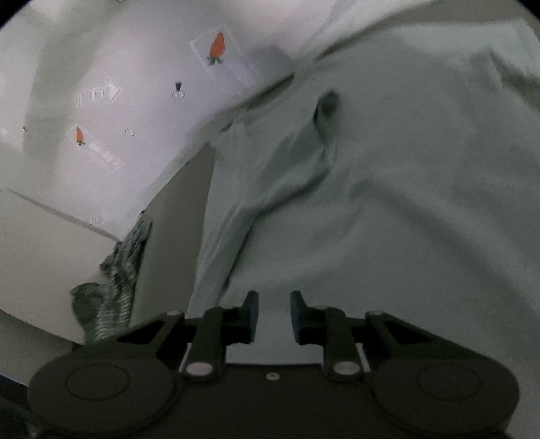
Is pixel (331, 131) at a shallower depth than pixel (447, 100)? Return JSON.
Answer:
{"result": false}
If I'm looking through this camera, how far away is pixel (88, 195)? Use inches. Roughly is fine. Return JSON.
Answer:
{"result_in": 26}
how far away is pixel (310, 300) from the camera in this shot
Use inches. Roughly is fine. Return JSON.
Answer:
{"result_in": 8}
